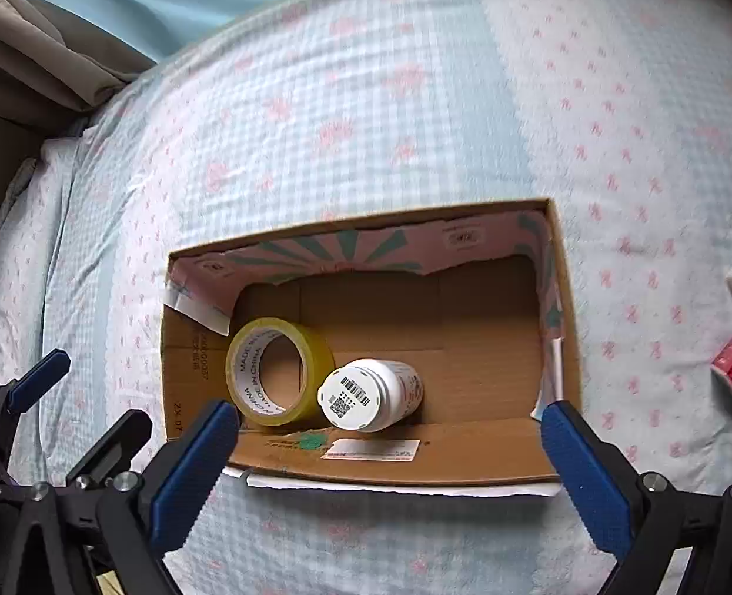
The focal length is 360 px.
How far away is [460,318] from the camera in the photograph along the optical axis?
28.0 centimetres

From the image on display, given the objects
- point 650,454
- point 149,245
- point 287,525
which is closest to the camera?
point 650,454

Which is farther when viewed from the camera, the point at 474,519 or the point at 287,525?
the point at 287,525

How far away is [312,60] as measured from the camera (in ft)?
1.31

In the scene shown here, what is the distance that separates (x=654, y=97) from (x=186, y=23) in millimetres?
929

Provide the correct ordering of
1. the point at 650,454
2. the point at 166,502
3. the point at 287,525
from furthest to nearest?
the point at 287,525 > the point at 650,454 > the point at 166,502

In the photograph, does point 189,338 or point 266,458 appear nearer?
point 266,458

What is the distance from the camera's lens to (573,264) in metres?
0.26

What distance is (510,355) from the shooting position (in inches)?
10.29

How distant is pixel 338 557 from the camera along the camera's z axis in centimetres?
27.4

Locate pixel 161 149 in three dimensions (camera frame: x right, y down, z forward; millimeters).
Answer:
(-335, -238, 484)

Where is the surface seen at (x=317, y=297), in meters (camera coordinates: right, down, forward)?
(-0.044, 0.000, 0.323)

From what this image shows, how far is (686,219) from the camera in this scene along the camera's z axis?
8.66 inches

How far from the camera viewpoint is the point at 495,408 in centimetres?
25.8

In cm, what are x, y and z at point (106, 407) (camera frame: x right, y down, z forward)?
(-40.0, 16.5, 42.8)

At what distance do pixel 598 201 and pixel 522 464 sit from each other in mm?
224

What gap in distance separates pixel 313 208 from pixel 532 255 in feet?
0.70

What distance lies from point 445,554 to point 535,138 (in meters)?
0.38

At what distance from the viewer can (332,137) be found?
363 millimetres

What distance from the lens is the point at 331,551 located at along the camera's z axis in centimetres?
27.8

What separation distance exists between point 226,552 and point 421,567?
8.80 inches

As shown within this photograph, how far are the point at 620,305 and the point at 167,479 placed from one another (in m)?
0.30

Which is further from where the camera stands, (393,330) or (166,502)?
(393,330)
